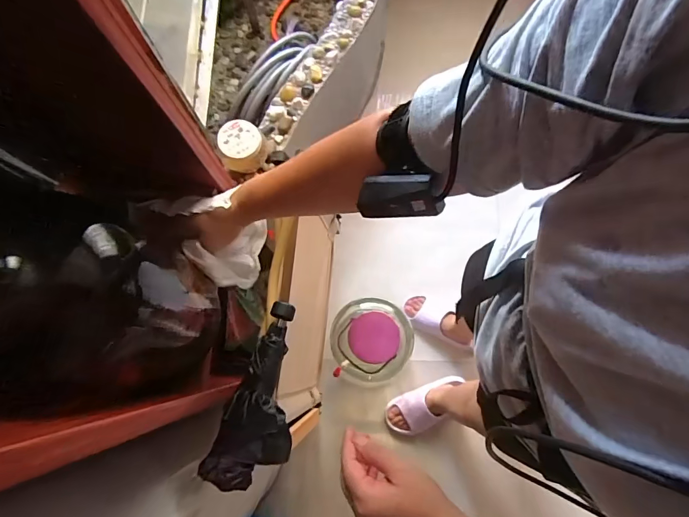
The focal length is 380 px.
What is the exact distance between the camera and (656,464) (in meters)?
0.181

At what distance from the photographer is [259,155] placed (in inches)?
36.64

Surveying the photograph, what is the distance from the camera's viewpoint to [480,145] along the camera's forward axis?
25.7cm

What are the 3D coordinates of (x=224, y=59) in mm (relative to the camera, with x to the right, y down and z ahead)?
(-447, -738, 1427)

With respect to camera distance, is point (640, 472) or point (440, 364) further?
point (440, 364)

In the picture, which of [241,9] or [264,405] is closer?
[264,405]

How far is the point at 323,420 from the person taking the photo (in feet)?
3.845

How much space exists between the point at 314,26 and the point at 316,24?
1.2 cm

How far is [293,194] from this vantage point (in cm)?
40.5

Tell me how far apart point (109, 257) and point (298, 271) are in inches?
35.84

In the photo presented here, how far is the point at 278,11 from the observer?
1.464 metres

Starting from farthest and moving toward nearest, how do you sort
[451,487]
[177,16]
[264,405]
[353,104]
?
[353,104], [451,487], [177,16], [264,405]

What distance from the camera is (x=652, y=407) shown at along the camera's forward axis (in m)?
0.186

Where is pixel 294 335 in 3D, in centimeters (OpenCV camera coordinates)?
(-16.3, 25.1, 125.0)

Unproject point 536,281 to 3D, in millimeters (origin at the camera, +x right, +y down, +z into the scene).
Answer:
(124, 15, 248)

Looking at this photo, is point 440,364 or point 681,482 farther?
point 440,364

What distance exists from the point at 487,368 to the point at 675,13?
357 millimetres

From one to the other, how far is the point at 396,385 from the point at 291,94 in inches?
36.32

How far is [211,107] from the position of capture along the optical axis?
1.389 meters

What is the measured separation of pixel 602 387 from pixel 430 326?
1027mm

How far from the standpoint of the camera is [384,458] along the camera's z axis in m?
0.369

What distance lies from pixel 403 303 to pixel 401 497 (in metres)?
0.940

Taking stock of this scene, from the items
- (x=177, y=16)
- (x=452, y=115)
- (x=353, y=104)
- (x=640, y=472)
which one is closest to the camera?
(x=640, y=472)
